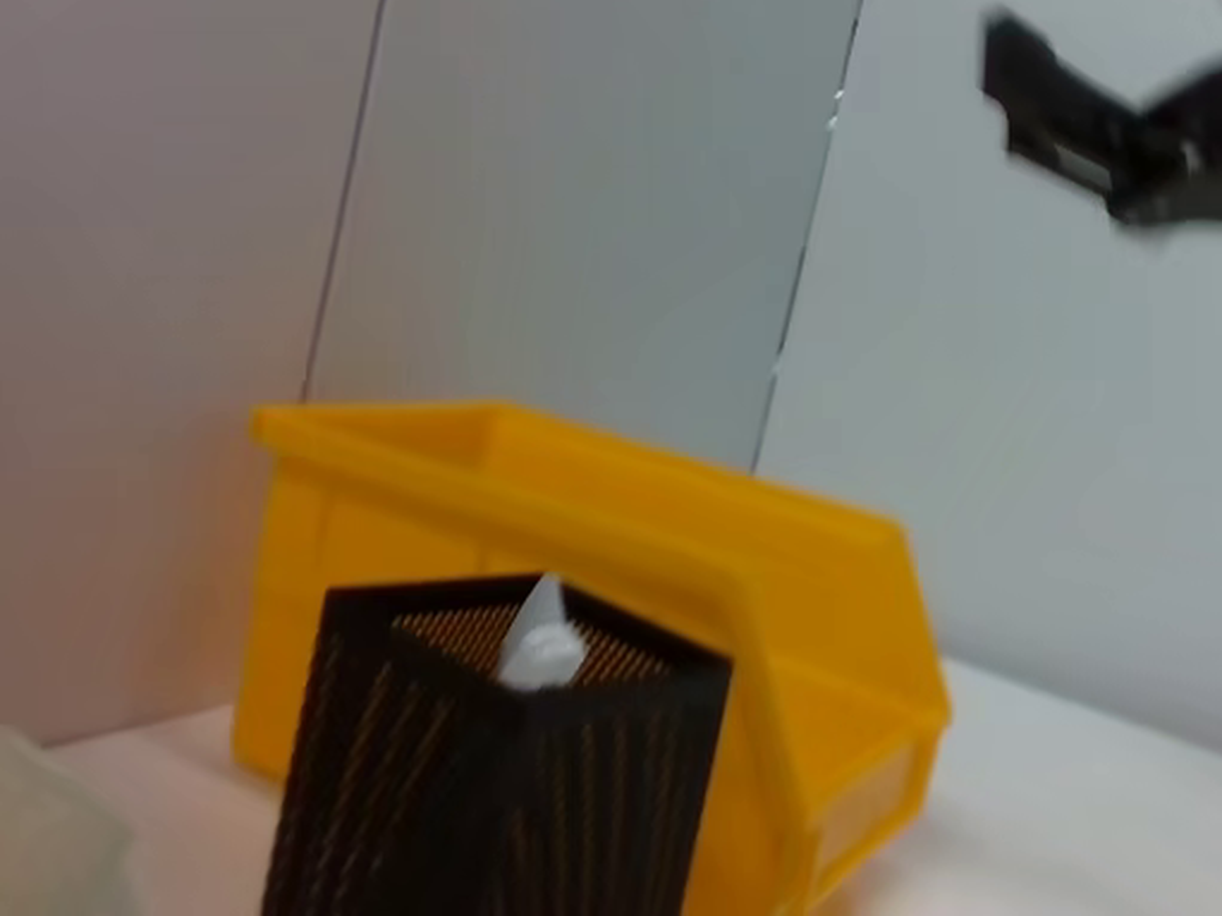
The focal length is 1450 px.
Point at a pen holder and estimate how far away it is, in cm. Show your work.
Pixel: (448, 795)
Edge pixels: (297, 746), (713, 746)
Size in the image = 713 - 297 = 416 px
Real size: about 9.6 cm
Distance = focal length * real size / size in the image = 1450 * 9.6 / 416 = 33.5 cm
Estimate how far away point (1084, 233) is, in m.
0.831
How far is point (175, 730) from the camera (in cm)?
51.1
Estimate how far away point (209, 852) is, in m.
0.434
